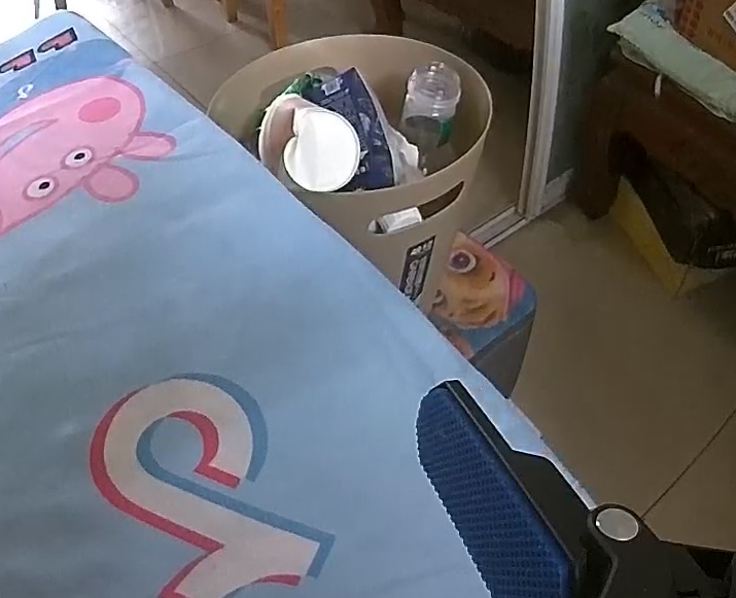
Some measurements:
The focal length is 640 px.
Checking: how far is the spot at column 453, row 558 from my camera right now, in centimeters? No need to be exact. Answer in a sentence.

Measured from the camera, the spot at column 453, row 558 is 22 cm away.

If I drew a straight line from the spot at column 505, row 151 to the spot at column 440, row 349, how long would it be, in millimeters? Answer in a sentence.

The straight-line distance between the spot at column 505, row 151 and the spot at column 440, row 349 is 1249 mm.

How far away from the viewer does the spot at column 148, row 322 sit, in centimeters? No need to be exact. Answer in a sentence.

Relative to the camera, the spot at column 148, row 322 sits at a depth of 29 cm.

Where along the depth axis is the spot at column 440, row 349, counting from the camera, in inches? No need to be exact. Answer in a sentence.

The spot at column 440, row 349 sits 11 in from the camera.

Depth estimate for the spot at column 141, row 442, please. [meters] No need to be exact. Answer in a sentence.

From the viewpoint of this photo, the spot at column 141, row 442 is 0.25 m away.

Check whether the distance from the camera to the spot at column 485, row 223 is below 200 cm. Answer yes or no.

yes

